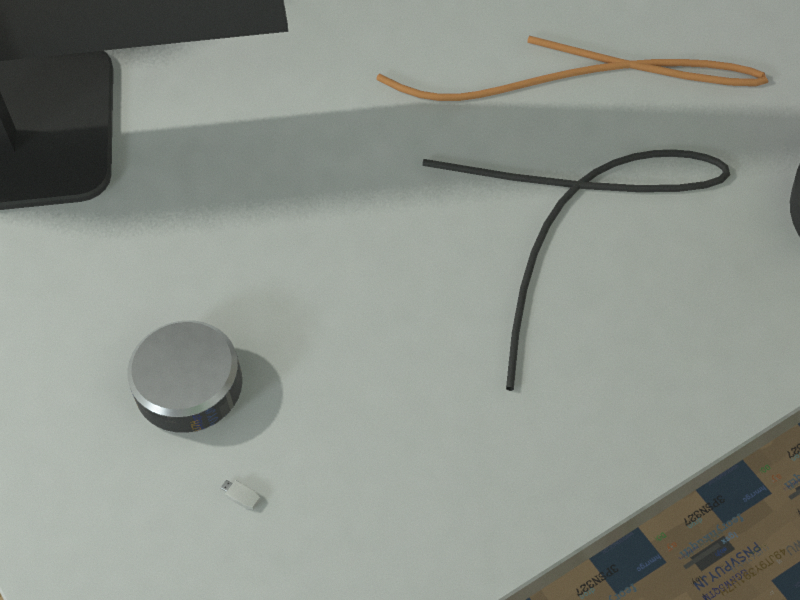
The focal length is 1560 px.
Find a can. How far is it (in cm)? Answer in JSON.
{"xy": [185, 376], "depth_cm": 118.7}
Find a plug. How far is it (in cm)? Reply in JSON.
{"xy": [241, 494], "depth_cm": 116.3}
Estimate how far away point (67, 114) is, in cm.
136.5
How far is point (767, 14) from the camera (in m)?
1.40
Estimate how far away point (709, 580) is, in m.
1.90
